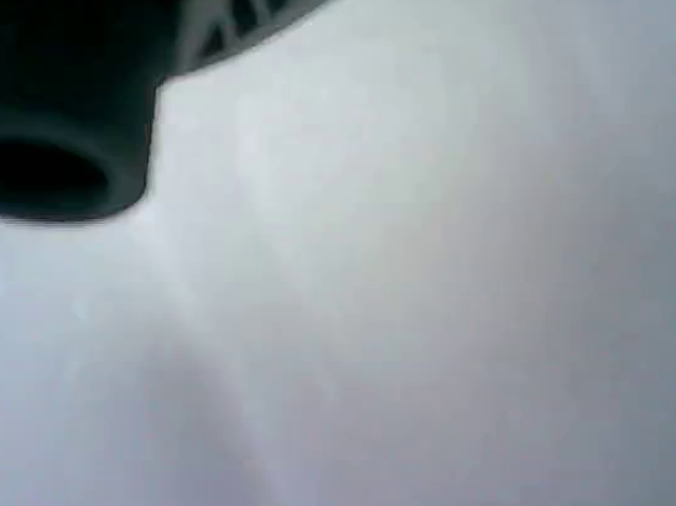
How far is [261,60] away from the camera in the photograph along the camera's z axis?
17.7cm

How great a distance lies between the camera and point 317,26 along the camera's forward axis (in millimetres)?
172

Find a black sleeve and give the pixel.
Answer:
(45, 144)

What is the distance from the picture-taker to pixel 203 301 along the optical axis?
20.6cm

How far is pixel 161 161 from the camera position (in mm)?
191
